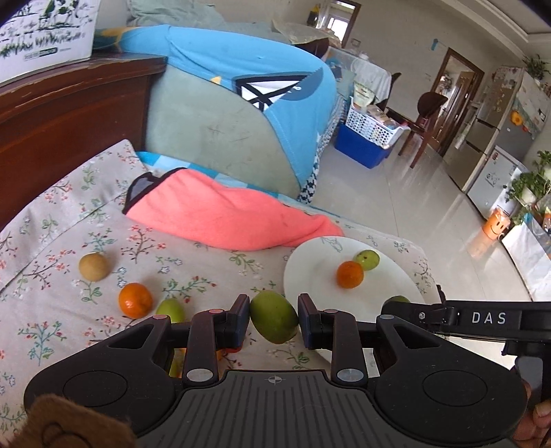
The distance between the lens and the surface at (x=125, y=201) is 30.5 cm.
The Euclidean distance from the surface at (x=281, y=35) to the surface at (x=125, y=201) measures 171.6 cm.
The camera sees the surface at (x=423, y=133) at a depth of 195.7 cm.
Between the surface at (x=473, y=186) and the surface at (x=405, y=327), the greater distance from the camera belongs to the surface at (x=473, y=186).
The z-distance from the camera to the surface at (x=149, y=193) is 27.5 cm.
